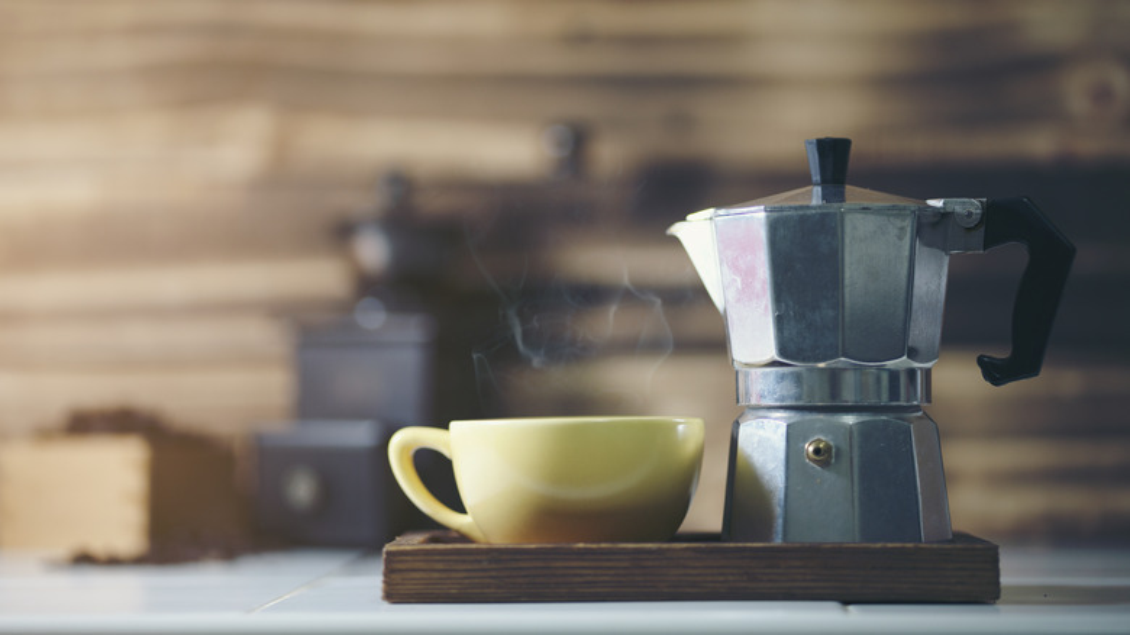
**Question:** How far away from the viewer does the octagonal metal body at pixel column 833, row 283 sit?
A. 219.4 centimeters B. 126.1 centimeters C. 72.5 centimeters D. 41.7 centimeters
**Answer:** C

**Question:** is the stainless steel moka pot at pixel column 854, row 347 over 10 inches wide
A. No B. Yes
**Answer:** A

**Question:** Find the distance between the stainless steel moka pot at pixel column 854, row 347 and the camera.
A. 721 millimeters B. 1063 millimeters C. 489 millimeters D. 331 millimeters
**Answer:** A

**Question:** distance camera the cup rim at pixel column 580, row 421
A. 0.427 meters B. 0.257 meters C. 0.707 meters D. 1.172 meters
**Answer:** C

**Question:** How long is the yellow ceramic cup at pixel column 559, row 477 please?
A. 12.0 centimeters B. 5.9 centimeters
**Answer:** A

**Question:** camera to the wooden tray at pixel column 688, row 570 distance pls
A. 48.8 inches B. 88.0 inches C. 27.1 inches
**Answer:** C

